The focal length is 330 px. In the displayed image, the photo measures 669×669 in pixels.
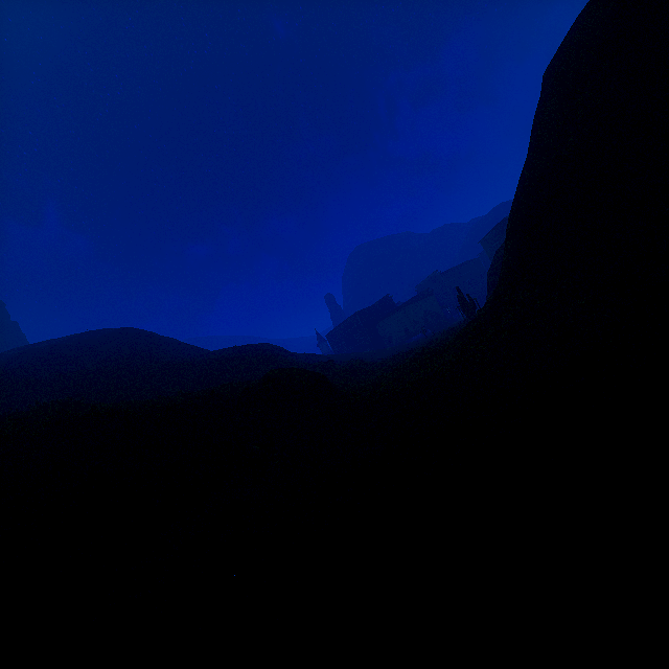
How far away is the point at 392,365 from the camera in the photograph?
2970cm

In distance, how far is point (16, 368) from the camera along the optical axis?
1382 inches

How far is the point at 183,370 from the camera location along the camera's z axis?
3497cm

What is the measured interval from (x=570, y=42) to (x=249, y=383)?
2485cm

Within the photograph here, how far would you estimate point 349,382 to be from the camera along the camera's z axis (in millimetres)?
26531

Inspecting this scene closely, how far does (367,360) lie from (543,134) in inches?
1445

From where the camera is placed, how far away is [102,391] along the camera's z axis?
28.1m

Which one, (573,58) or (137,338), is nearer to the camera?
(573,58)

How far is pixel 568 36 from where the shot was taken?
15875 mm

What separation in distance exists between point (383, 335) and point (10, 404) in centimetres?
5966

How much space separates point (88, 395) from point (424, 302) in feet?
193

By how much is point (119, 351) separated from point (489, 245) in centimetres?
5934

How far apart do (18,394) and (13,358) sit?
58.4 feet

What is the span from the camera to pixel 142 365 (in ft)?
119

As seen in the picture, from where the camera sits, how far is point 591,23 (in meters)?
13.8

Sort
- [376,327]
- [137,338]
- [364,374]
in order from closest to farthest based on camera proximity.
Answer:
[364,374]
[137,338]
[376,327]

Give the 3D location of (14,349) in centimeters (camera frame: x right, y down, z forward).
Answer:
(-4627, 219, 4831)

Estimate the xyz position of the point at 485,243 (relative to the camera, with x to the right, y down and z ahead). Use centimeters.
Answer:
(2709, -1641, 6000)

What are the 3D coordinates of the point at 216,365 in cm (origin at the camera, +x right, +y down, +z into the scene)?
(-1291, 339, 3672)

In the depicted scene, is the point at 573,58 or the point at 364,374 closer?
the point at 573,58

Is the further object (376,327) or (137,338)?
(376,327)

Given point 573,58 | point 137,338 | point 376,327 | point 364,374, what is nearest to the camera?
point 573,58

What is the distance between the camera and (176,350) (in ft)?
149
